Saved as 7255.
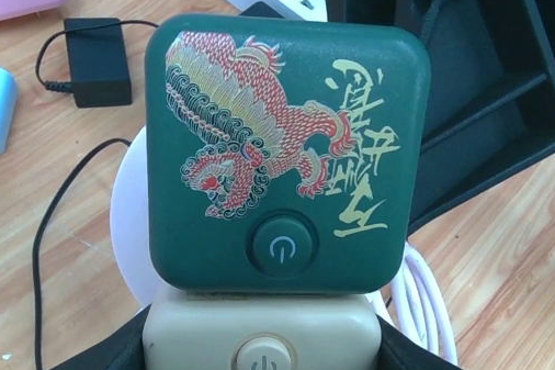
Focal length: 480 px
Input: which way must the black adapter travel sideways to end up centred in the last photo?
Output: right
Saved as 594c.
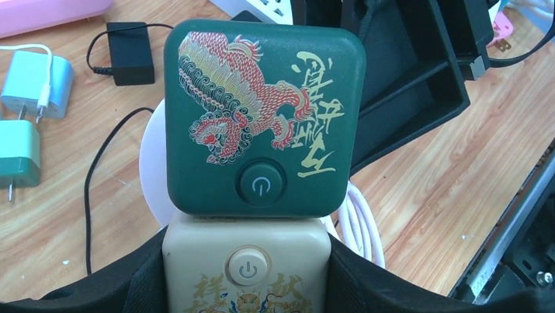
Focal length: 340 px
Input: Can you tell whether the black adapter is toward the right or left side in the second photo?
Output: left
